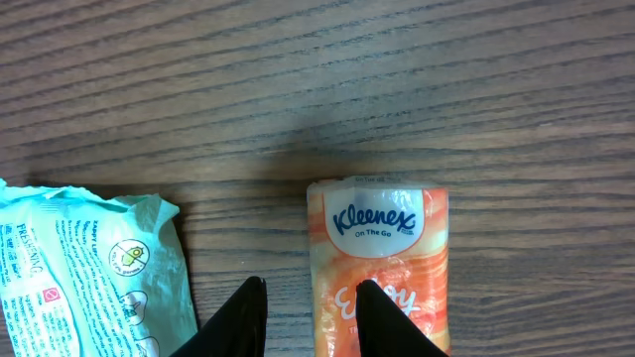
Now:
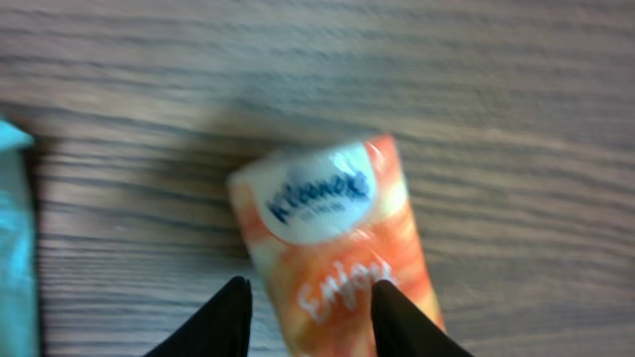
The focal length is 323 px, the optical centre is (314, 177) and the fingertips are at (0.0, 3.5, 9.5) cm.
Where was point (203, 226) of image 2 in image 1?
[302, 252]
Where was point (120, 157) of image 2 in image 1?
[234, 209]
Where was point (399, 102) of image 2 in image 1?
[447, 121]
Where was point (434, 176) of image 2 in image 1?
[493, 179]
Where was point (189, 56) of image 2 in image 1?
[269, 123]
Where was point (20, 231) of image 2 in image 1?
[182, 273]
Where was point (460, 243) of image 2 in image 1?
[531, 236]
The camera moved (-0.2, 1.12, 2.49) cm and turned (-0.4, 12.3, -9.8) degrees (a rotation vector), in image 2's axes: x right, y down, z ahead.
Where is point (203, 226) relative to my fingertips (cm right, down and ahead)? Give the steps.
Same point in image 1: (302, 252)
Lens distortion: small
With the camera's turn undone = (302, 252) rotated by (0.4, -12.3, 9.8) degrees = (218, 243)
Disparity in y = 243 - 226 = 17 px
Pixels from centre = 243 - 177 = 66 px
Depth = (focal length · move down - pixels from centre · move ahead) / disparity = (323 · 1.12 - 66 · 2.49) / 17 = (361.76 - 164.34) / 17 = 197.42 / 17 = 11.6 cm
Right of the camera = (x - centre x) · depth / focal length = (203 - 314) · 11.6 / 323 = -4.0 cm
Down from the camera = (y - centre y) · depth / focal length = (226 - 177) · 11.6 / 323 = 1.8 cm
From the fingertips = (right, down, depth) - fingertips = (-4.0, 1.8, 11.6) - (0.0, 3.5, 9.5) = (-4.0, -1.7, 2.1) cm
Between the fingers? no
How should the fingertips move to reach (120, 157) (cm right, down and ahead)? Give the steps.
Same point in image 1: (234, 209)
Lens distortion: small
With the camera's turn undone = (234, 209) rotated by (0.4, -12.3, 9.8) degrees = (151, 188)
Disparity in x = 151 - 120 = 31 px
Pixels from centre = 151 - 314 = -163 px
Depth = (focal length · move right - pixels from centre · move ahead) / disparity = (323 · (-0.2) - (-163) · 2.49) / 31 = (-64.6 - (-405.87)) / 31 = 341.27 / 31 = 11.0 cm
Right of the camera = (x - centre x) · depth / focal length = (120 - 314) · 11.0 / 323 = -6.6 cm
Down from the camera = (y - centre y) · depth / focal length = (157 - 177) · 11.0 / 323 = -0.7 cm
From the fingertips = (right, down, depth) - fingertips = (-6.6, -0.7, 11.0) - (0.0, 3.5, 9.5) = (-6.6, -4.2, 1.5) cm
Between the fingers? no
